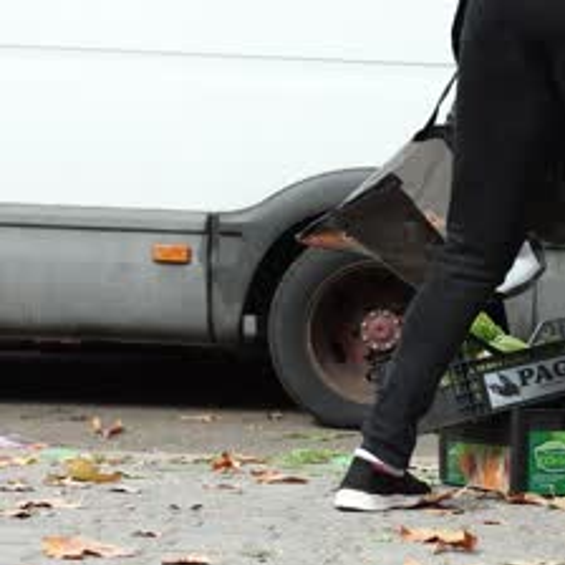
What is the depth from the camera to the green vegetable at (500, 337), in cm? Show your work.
Edges: (479, 313), (526, 348)
Actual span parallel to the image plane ≈ 16.5 cm
Span in the image = sqrt((526 - 479)^2 + (348 - 313)^2) = 59 px
Focal length ≈ 3350 px
Distance from the camera = focal length * actual span / span in the image = 3350 * 16.5 / 59 = 936.9 cm
